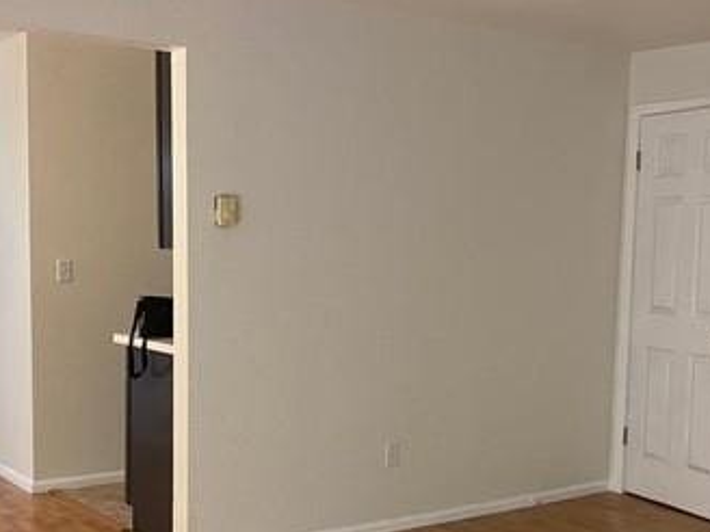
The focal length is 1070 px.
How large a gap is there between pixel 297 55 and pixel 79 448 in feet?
8.20

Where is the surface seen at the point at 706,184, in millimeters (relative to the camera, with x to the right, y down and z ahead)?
(1695, -387, 5195)

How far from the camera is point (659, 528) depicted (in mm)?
4975

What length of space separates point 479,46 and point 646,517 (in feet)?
7.92

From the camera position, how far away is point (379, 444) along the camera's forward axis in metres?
4.79

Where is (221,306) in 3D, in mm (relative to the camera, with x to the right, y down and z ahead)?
(-533, 162, 4283)

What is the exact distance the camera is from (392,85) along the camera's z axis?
189 inches

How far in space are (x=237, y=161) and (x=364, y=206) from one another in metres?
0.67

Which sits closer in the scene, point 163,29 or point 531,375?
point 163,29

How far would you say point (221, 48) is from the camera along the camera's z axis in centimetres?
426

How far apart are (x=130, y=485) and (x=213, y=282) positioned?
1166mm

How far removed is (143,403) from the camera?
4725 millimetres

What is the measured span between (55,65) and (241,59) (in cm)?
162

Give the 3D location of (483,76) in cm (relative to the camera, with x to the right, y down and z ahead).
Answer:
(60, -88, 510)

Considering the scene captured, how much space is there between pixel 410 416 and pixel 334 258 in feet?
2.79

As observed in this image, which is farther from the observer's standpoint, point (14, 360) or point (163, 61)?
point (14, 360)

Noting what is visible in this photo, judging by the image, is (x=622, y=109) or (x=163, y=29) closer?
(x=163, y=29)

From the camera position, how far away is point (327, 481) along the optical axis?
461 centimetres

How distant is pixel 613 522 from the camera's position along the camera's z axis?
5.08 metres

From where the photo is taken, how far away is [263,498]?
4408 millimetres

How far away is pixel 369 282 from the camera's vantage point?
15.5 ft
